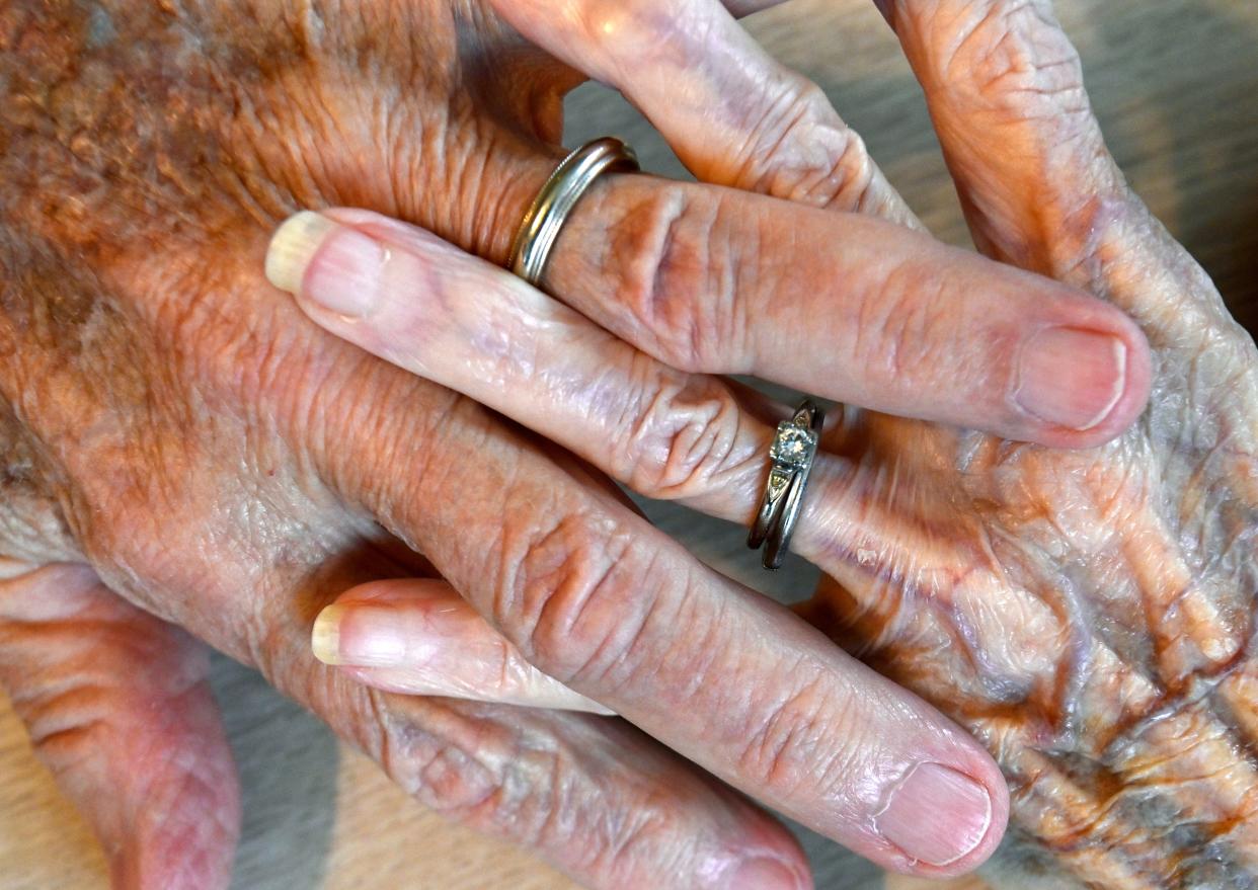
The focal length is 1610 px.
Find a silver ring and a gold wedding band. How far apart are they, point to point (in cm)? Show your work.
Silver ring: pixel (786, 483), depth ≈ 19.7 cm
Gold wedding band: pixel (564, 203), depth ≈ 19.2 cm
Difference across the image ≈ 4.3 cm
Depth difference = 19.7 - 19.2 = 0.5 cm
Total distance = √(difference across the image² + depth difference²) = √(4.3² + 0.5²) = 4.3 cm
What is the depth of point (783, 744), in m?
0.192
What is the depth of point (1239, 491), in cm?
19.9
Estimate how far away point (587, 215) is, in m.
0.192
